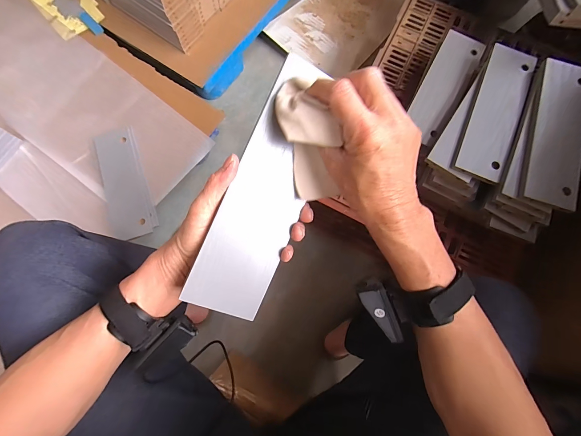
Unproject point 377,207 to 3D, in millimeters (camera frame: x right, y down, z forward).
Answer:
(77, -9, 264)

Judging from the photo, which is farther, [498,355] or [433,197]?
[433,197]

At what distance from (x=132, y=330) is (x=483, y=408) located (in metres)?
0.33

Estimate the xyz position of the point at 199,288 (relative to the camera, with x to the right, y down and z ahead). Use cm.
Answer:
(-9.2, 7.2, 29.9)

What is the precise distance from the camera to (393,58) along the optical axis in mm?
671

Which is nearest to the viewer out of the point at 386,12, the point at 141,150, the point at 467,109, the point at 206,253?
the point at 206,253

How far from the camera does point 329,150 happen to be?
0.899 feet

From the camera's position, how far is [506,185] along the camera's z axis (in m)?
0.48

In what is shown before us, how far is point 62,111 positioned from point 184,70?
1.028 feet

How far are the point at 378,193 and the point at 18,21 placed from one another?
42.14 inches

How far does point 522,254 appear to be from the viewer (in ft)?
2.06

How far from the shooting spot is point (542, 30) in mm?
760

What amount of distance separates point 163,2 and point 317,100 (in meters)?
0.60

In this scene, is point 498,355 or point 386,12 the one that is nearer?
point 498,355

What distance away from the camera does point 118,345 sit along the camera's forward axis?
0.989 feet

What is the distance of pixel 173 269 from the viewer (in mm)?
314

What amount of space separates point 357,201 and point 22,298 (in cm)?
35.6

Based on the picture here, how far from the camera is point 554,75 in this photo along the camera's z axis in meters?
0.50

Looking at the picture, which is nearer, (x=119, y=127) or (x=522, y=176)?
(x=522, y=176)

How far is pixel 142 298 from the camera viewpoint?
0.31 meters

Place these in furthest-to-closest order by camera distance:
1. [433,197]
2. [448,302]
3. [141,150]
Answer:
[141,150], [433,197], [448,302]

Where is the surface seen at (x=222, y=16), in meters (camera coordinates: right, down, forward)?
(-0.185, -0.546, 0.802)

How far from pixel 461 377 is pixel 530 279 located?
1.639 ft
